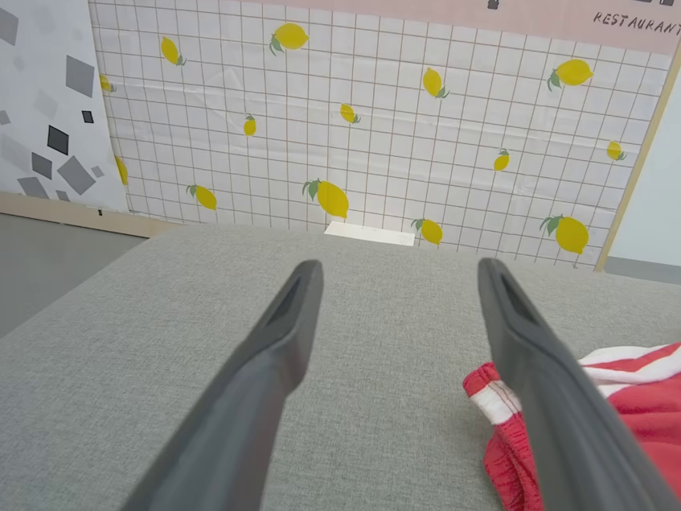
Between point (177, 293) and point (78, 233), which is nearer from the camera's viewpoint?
point (177, 293)

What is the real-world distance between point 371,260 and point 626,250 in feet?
3.241

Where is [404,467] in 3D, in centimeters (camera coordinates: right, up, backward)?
(3.5, -11.9, -22.0)

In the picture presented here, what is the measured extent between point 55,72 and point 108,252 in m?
0.455

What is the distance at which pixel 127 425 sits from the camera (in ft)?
0.814

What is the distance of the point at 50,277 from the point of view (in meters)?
1.009

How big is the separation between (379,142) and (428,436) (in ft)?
2.461

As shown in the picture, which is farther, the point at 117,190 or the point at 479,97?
the point at 117,190

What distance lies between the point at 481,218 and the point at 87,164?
103.4cm

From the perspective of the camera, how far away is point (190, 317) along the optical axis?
337 mm

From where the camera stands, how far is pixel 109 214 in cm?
116.2

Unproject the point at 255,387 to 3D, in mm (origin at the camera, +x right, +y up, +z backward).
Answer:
(-16, -24, -75)

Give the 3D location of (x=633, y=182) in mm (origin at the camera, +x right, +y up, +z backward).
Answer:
(646, 162, -793)

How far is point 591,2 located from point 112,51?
40.21 inches

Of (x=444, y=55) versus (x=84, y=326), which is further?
(x=444, y=55)

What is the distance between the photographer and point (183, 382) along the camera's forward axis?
27.6 centimetres

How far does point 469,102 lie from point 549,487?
860mm

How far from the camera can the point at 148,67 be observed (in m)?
0.922

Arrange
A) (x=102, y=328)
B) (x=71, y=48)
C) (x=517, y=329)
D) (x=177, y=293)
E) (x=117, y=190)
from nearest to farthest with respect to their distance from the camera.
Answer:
(x=517, y=329)
(x=102, y=328)
(x=177, y=293)
(x=71, y=48)
(x=117, y=190)

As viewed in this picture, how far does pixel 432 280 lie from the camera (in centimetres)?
38.8

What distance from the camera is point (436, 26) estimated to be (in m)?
0.751

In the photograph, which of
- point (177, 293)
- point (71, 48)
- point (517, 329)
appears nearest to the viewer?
point (517, 329)

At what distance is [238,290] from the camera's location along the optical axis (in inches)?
14.51
